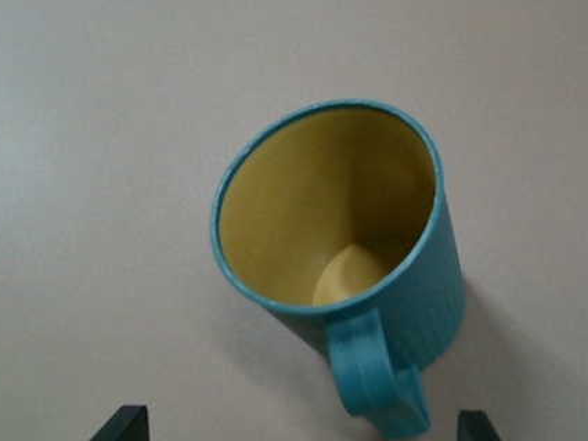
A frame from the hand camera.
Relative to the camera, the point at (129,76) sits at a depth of 430 millimetres.
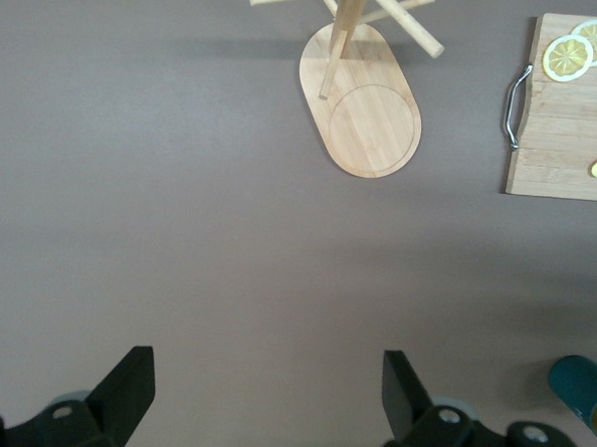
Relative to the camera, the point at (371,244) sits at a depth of 589 millimetres.
